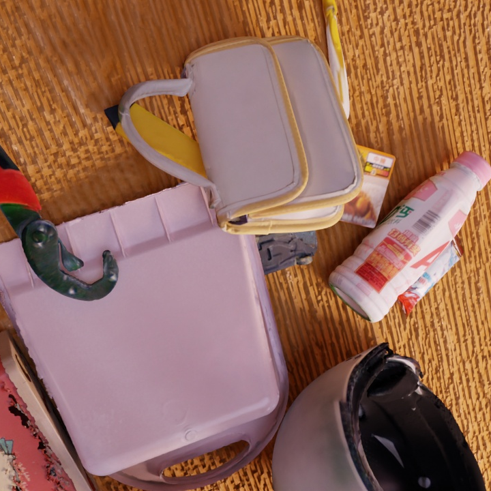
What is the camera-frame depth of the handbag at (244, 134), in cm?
50.1
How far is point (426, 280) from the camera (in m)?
0.66
